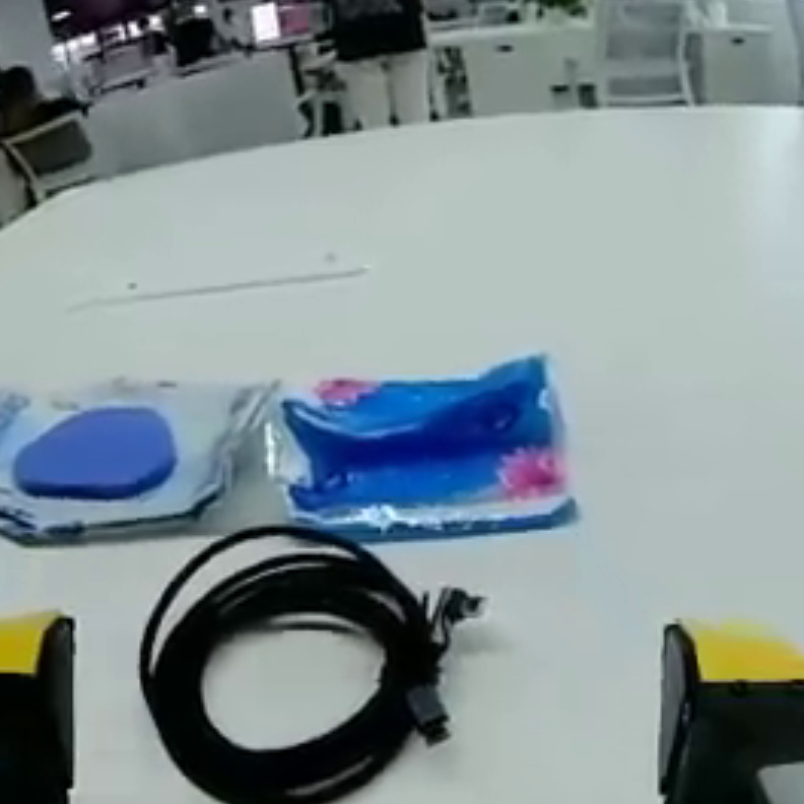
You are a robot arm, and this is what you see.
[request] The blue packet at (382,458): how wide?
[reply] about 13.3 cm
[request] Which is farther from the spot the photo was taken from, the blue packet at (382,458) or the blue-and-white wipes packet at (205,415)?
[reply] the blue-and-white wipes packet
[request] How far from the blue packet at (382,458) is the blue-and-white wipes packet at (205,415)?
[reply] about 11.6 cm
